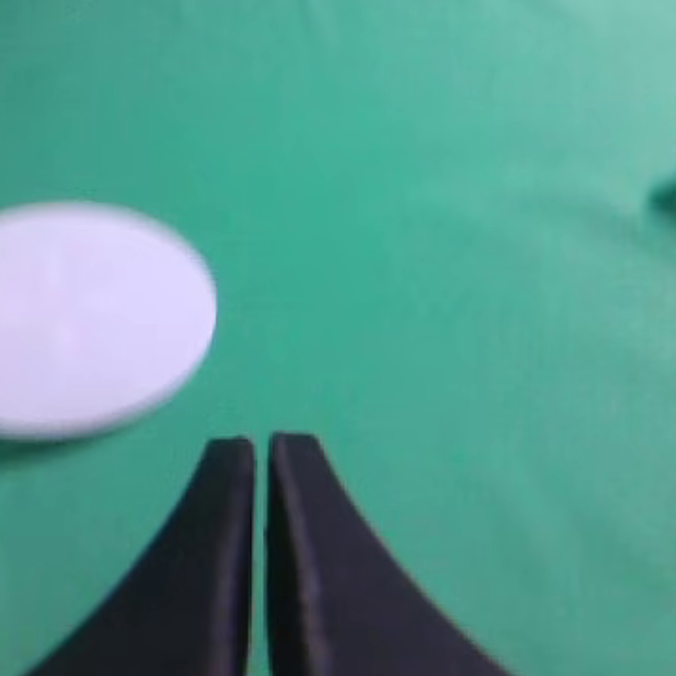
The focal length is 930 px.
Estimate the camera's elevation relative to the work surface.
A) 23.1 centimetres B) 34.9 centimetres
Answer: A) 23.1 centimetres
